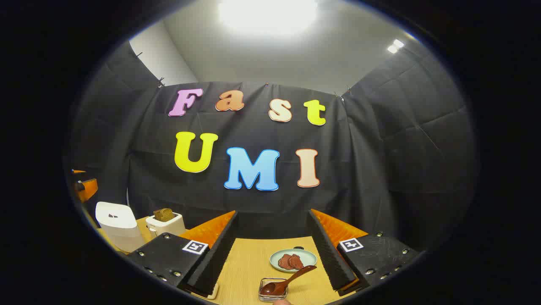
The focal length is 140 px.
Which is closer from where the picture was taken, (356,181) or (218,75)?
(356,181)

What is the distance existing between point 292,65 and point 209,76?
203.6 centimetres

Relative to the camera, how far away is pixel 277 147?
3.362 feet

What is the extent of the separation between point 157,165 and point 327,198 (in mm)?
1362

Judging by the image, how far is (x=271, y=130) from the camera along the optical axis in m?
1.07

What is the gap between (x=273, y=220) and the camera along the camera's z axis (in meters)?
0.85

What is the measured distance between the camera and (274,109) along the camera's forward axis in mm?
1144

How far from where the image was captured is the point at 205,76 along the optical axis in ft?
8.42

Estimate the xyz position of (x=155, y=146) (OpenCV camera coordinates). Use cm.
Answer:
(-97.9, -7.5, 84.0)

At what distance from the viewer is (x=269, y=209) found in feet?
2.86

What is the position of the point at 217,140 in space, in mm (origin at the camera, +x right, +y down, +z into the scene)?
(-403, -121, 969)

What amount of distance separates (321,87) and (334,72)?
1.776 ft

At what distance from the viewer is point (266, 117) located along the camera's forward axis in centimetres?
109.8

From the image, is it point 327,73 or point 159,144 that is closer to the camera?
point 159,144

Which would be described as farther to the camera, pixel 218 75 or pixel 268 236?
pixel 218 75

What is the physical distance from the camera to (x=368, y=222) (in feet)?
1.97

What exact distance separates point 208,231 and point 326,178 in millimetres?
1011
